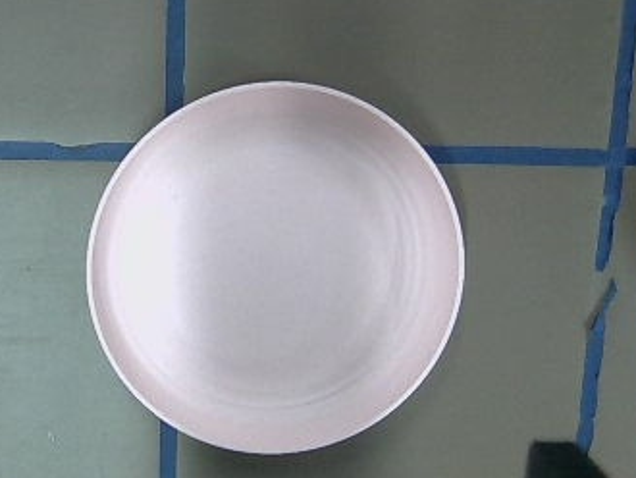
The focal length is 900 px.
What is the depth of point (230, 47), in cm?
47.2
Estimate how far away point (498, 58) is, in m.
0.476
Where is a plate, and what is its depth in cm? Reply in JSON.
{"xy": [276, 251], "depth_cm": 49.0}
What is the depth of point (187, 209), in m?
0.482
